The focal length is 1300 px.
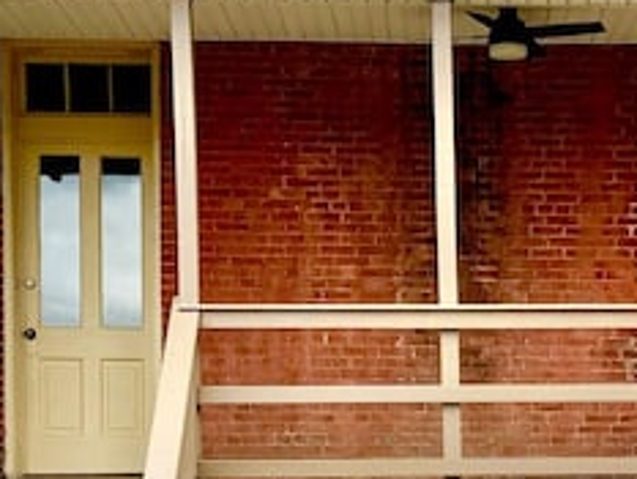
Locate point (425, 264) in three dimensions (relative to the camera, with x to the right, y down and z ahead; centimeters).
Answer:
(65, 15, 784)

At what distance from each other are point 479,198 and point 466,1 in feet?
5.68

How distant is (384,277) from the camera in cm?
785

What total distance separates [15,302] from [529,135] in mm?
3222

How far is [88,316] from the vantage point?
8.02 metres

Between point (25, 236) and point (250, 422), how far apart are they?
1737 mm

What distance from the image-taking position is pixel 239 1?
6.66 m

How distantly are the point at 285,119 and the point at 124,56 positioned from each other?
3.36ft

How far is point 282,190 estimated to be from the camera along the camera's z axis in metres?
7.88

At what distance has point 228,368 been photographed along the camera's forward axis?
26.0 feet

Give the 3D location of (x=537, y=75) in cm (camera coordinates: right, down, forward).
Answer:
(133, -100, 780)

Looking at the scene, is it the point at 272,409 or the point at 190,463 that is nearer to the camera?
the point at 190,463

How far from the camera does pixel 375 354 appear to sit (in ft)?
25.9

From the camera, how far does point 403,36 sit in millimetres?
7725

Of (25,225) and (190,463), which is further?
(25,225)

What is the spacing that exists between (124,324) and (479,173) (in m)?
2.32

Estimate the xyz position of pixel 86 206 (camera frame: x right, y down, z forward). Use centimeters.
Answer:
(-138, -20, 804)

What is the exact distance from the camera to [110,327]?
8015mm

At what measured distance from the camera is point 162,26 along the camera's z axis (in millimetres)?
7409

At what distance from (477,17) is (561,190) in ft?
4.03
